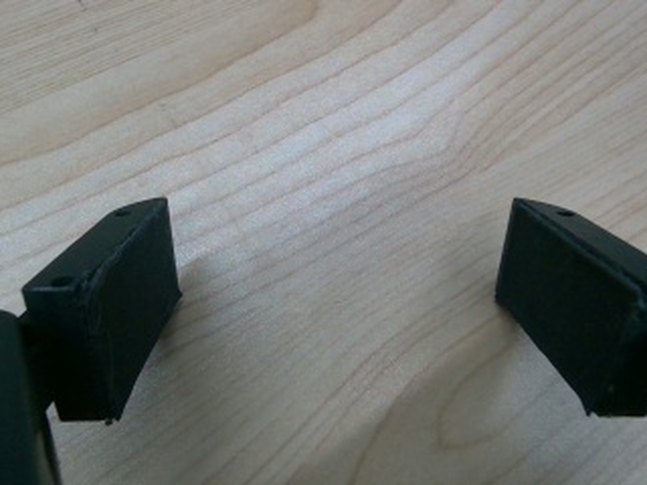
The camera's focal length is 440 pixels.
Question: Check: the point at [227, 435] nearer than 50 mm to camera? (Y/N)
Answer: N

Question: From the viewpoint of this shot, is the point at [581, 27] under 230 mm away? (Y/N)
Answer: Y

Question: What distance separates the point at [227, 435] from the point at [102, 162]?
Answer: 78 mm

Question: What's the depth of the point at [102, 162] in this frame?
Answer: 116 mm

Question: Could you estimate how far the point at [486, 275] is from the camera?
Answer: 108 mm

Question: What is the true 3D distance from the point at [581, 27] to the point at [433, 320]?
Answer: 115 mm

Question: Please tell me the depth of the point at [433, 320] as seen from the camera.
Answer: 103 mm

